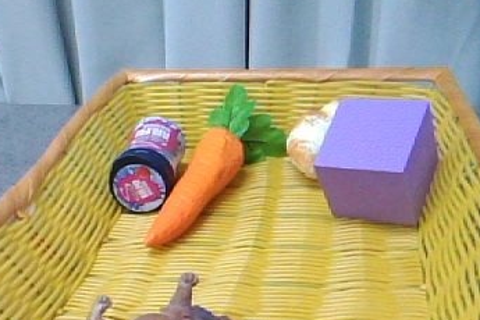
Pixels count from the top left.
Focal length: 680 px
<question>How wide should I open the fingers to get around the purple block (inches)? Digits only.</question>
<answer>3.1</answer>
<question>What is the true 3D distance from the purple block near (376,160) to the toy carrot near (240,137) (inches)? Digits only.</question>
<answer>5.4</answer>
<question>Which is closer to where the photo was taken from, the purple block or the toy carrot?</question>
<answer>purple block</answer>
